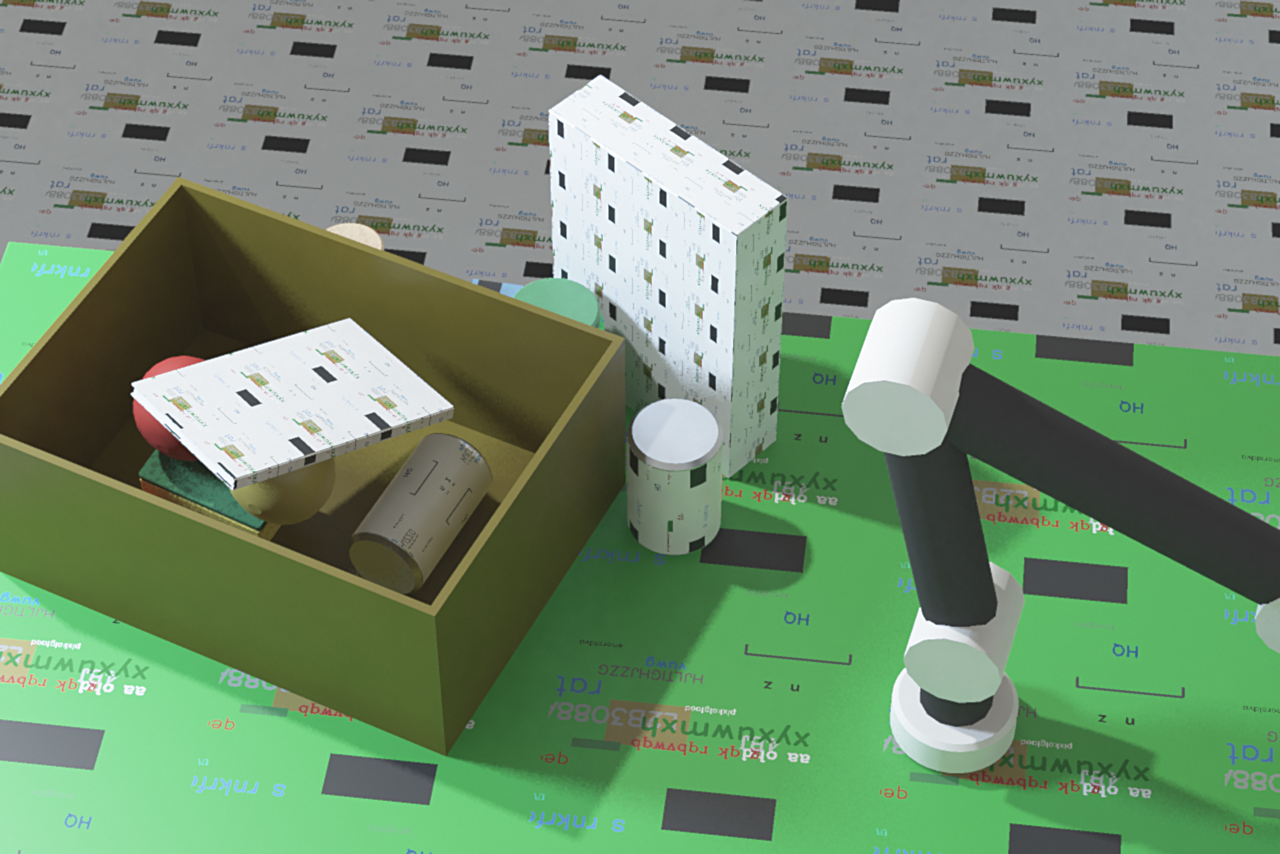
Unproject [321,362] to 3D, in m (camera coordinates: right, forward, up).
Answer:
(-0.246, 2.374, 0.050)

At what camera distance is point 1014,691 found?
90.33 inches

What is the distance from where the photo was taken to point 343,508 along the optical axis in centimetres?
245.2

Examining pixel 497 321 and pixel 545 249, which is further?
pixel 545 249

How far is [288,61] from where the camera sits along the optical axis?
4.15m

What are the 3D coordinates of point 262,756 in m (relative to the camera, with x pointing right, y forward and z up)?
(-0.282, 2.296, -0.246)

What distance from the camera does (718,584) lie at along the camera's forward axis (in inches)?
94.66

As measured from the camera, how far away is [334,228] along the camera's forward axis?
2.52 m

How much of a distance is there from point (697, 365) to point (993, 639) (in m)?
0.36

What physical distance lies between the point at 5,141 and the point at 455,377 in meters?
1.75

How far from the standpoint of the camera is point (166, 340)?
8.294ft

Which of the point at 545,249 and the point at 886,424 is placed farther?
the point at 545,249

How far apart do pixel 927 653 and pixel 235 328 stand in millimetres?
698

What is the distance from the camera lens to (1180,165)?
4.01 m

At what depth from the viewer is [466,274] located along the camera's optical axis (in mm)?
3880

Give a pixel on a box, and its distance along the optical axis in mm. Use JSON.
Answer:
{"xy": [673, 259], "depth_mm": 2351}

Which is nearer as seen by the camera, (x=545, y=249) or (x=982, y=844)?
(x=982, y=844)

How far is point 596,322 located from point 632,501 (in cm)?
14.4
